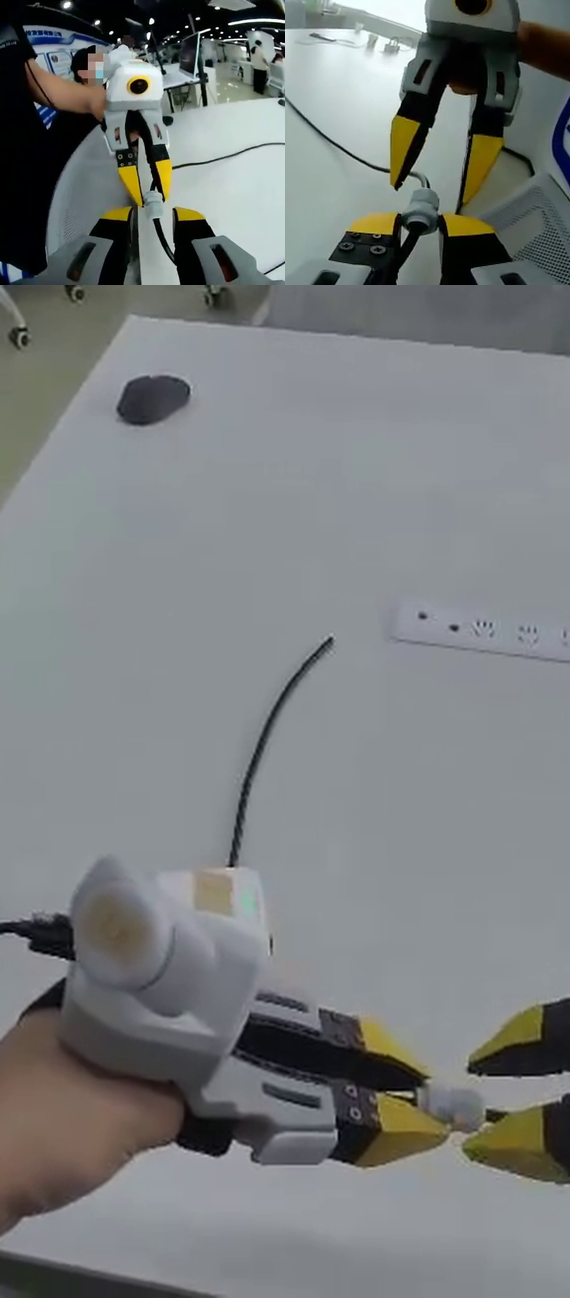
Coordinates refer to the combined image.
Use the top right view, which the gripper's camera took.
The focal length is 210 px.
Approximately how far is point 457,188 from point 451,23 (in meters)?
0.324

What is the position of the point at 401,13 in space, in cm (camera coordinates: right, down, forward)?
(-31.5, -158.1, 220.7)

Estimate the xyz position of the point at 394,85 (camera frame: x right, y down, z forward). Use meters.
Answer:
(-0.127, -0.217, 0.773)

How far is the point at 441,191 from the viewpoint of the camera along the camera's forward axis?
384mm

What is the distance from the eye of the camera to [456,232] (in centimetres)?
9.4

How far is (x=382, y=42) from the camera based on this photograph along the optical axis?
5.169 ft

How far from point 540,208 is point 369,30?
2764 mm

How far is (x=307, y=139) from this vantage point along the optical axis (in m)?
0.349

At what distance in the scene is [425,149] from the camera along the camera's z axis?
0.481 metres

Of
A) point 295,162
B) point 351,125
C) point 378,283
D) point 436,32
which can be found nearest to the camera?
point 378,283

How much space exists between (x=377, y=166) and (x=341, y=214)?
0.125 metres

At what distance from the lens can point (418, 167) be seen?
418mm

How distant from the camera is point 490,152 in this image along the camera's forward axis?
0.447 ft

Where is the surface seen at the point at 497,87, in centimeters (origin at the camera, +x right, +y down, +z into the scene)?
(5.3, -4.1, 14.9)

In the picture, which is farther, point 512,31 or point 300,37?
point 300,37

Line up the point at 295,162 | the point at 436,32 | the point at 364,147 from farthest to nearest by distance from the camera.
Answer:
the point at 364,147 > the point at 295,162 > the point at 436,32

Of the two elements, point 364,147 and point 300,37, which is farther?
point 300,37

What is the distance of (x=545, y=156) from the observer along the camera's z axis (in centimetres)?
211.5

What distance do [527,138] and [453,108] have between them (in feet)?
6.489

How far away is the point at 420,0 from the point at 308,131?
239.9cm

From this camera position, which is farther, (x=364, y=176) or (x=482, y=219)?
(x=364, y=176)

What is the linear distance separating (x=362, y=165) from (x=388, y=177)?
1.99 inches

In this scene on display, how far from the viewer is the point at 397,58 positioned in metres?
1.189
